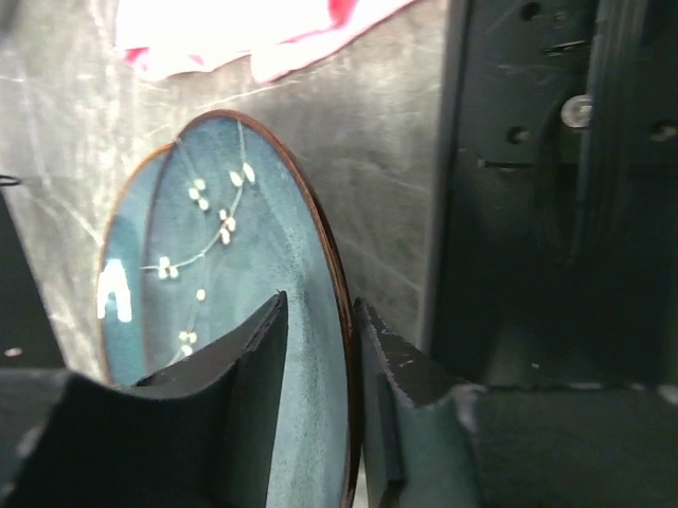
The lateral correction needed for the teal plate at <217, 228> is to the left.
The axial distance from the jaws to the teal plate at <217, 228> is 6.7cm.
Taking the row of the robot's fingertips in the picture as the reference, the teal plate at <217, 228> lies above it.
